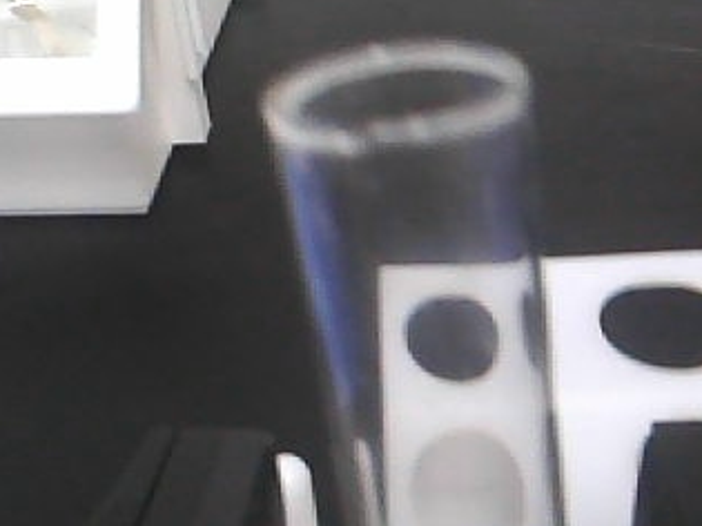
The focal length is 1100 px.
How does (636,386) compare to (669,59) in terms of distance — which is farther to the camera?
(669,59)

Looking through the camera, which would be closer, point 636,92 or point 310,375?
point 310,375

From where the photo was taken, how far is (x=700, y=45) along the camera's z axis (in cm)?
45.4

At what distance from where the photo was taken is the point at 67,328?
1.136ft

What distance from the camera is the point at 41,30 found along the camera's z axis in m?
0.43

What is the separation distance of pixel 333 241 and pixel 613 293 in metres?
0.11

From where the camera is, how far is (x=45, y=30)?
1.425 ft

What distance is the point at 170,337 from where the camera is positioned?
0.34 meters

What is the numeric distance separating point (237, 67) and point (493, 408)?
381mm

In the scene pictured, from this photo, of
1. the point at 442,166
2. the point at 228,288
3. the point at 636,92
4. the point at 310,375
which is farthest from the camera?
the point at 636,92

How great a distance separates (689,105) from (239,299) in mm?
194

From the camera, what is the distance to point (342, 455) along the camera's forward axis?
0.964 feet

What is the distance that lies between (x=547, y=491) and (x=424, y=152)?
0.140 feet

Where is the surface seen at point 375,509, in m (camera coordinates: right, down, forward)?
(0.003, 0.025, 0.113)

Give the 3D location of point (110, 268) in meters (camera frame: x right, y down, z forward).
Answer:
(-0.078, 0.002, 0.368)

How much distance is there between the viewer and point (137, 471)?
0.11 meters

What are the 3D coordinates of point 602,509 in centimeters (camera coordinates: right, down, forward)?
(3.5, 3.4, 15.2)

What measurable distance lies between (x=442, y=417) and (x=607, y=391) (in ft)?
0.24

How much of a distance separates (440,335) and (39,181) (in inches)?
12.07

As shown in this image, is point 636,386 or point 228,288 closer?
point 636,386

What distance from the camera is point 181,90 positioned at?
39.7 cm

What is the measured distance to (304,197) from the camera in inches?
3.56

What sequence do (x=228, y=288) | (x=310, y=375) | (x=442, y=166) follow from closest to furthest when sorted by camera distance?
1. (x=442, y=166)
2. (x=310, y=375)
3. (x=228, y=288)
